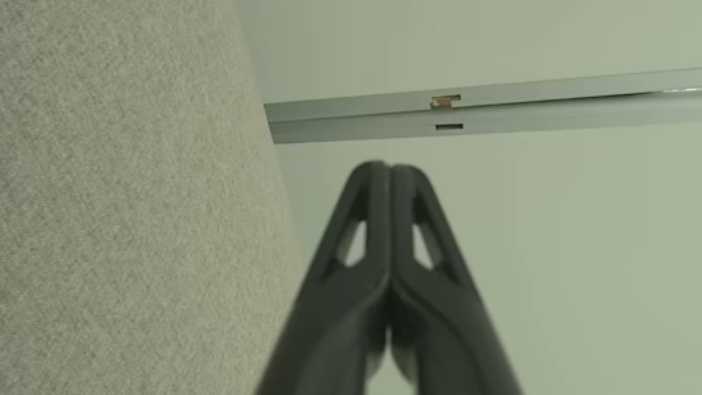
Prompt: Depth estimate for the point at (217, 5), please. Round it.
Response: 31 centimeters

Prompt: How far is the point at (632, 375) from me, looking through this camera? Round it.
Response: 95 centimeters

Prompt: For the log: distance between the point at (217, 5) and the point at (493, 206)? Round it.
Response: 54 centimeters

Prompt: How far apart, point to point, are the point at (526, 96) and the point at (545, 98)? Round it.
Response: 2 centimeters

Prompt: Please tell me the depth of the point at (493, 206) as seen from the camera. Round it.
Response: 78 centimeters

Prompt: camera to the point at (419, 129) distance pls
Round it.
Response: 73 centimeters

